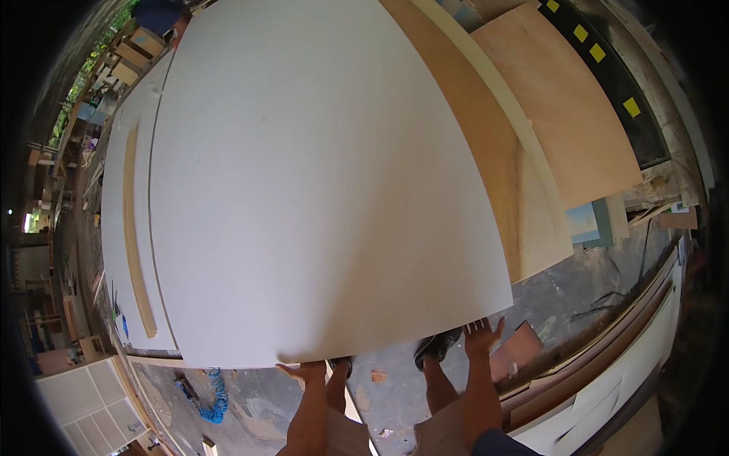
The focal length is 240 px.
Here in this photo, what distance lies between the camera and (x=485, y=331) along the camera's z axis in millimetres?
570

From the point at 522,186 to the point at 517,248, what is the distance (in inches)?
6.94

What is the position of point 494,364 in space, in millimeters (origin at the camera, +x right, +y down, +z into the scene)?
(574, 550, 833)

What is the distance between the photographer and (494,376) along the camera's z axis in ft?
2.720

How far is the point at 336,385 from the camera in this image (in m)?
0.719

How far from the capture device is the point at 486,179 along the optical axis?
0.567m

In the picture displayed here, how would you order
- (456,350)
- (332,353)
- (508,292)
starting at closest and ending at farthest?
(508,292)
(332,353)
(456,350)

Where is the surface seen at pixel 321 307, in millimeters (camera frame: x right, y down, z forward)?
(-133, 194, 666)

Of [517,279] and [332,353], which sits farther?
[332,353]

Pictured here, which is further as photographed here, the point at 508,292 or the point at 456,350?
the point at 456,350

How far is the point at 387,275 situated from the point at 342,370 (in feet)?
1.475

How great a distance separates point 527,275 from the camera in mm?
554

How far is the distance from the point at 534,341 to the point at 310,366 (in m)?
0.973

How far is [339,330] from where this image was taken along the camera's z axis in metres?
0.662

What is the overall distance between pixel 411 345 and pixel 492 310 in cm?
43.5

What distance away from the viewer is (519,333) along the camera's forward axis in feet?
2.707

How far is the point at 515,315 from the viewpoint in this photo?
0.834 m

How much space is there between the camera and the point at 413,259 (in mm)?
618

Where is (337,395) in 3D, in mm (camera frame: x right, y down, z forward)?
(-97, 526, 673)

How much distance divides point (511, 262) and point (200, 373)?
1653 mm

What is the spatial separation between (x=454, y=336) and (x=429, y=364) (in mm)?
162

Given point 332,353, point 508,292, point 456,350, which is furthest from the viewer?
point 456,350
